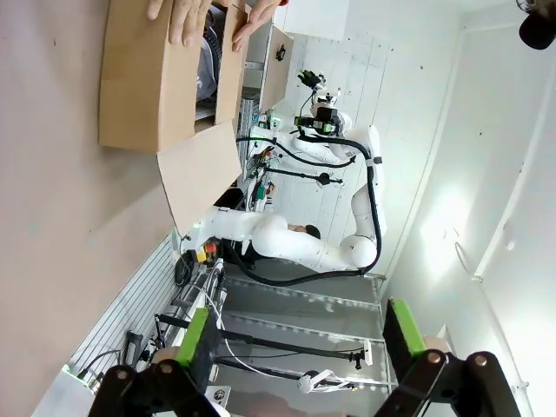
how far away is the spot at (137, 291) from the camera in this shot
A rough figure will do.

34 inches

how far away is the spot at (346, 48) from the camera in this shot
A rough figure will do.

118 inches

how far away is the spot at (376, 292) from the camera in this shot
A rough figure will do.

157 inches

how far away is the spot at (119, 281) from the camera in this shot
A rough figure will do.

20 inches

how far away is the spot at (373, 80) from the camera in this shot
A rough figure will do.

122 inches

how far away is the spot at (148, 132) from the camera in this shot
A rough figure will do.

15 inches

